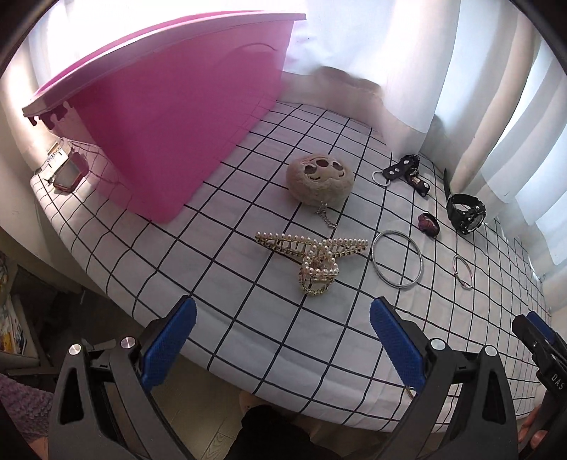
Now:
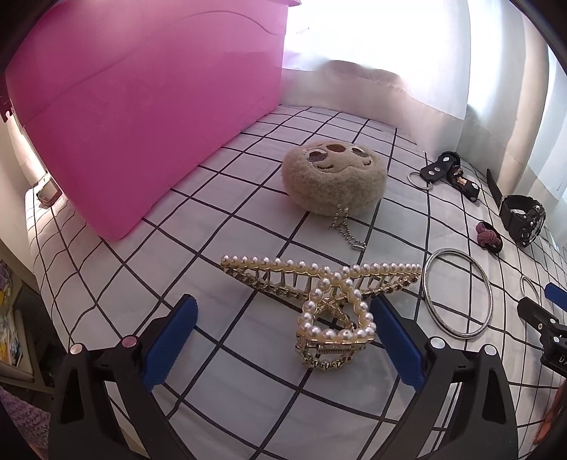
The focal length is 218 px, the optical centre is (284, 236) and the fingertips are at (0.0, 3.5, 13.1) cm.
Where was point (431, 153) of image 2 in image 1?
[396, 154]
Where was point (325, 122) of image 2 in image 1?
[313, 123]
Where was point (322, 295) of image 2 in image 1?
[312, 254]
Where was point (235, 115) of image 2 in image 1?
[246, 120]
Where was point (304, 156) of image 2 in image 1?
[302, 169]
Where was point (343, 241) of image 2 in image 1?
[322, 222]
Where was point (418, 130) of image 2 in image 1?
[388, 135]
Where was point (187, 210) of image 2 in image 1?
[219, 198]
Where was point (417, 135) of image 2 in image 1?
[387, 138]
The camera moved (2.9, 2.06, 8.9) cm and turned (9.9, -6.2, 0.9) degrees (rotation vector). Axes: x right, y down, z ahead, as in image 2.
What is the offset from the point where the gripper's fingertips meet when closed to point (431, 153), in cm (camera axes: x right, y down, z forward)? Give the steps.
Match in image 1: (396, 154)
Lens distortion: too large to triangulate
Estimated depth ≈ 21.8 cm
Right of the camera ≈ 19.0 cm
Down from the camera ≈ -10.8 cm
From the fingertips = (right, down, depth) − fingertips = (19.0, -10.8, 21.8) − (0.0, 3.5, 13.1) = (19.0, -14.3, 8.7) cm
Between the fingers? no
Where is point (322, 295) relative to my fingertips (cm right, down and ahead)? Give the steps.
Match in image 1: (312, 254)
Lens distortion: small
Without the rotation = (312, 254) rotated by (-9.9, 6.2, -0.9) degrees = (338, 293)
Shift in x = 338 − 322 = 16 px
Pixels from centre = 338 − 284 = 54 px
Depth = (focal length × move right − pixels from centre × move ahead) ÷ shift = (218 × 2.9 − 54 × 8.9) ÷ 16 = (632.2 − 480.6) ÷ 16 = 151.6 ÷ 16 = 9.5 cm
Right of the camera = (x − centre x) × depth ÷ focal length = (322 − 284) × 9.5 ÷ 218 = 1.7 cm
Down from the camera = (y − centre y) × depth ÷ focal length = (295 − 236) × 9.5 ÷ 218 = 2.6 cm
From the fingertips = (right, down, depth) − fingertips = (1.7, 2.6, 9.5) − (0.0, 3.5, 13.1) = (1.7, -0.9, -3.6) cm
Between the fingers? maybe
